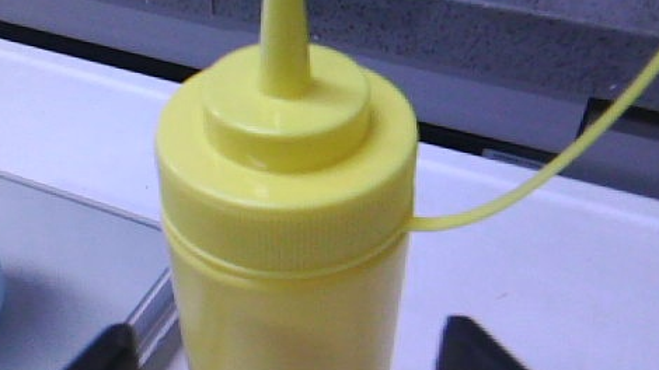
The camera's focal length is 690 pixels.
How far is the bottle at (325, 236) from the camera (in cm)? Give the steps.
Actual size ~ 6.3 cm
Edge pixels: (172, 264), (430, 218)
Apparent size = sqrt((430 - 172)**2 + (264 - 218)**2) = 262 px
Distance from the camera = focal length * actual size / apparent size = 690 * 6.3 / 262 = 16.6 cm
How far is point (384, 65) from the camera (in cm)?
40.6
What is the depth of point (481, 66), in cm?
37.6
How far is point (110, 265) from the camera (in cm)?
29.5
